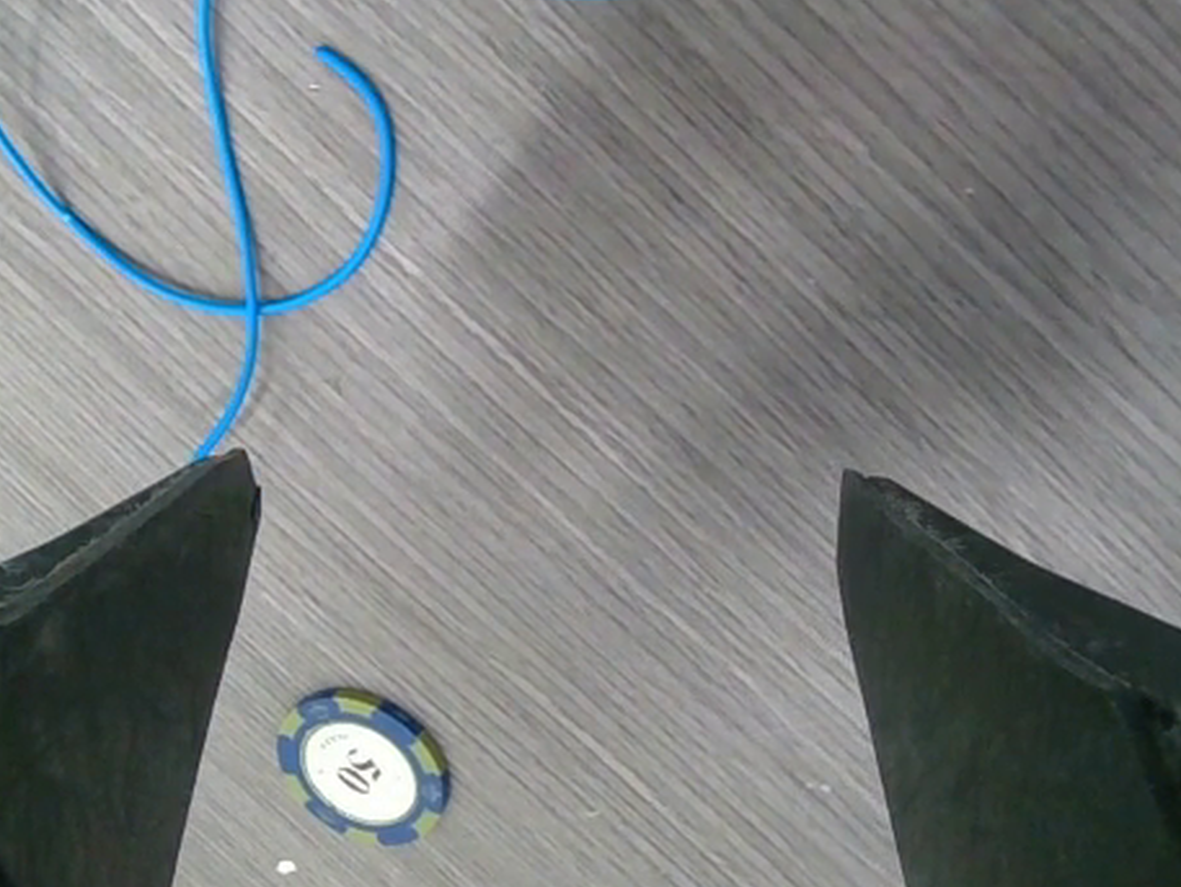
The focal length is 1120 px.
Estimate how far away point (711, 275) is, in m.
0.180
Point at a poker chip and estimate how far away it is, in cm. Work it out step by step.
Location: (365, 761)
Endpoints: (285, 722), (442, 812)
Span in pixels = sqrt((442 - 285)**2 + (812 - 722)**2) = 181 px
True span ~ 3.9 cm
Depth = focal length * true span / span in pixels = 1120 * 3.9 / 181 = 24.1 cm
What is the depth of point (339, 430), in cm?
21.3
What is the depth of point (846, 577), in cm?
14.7
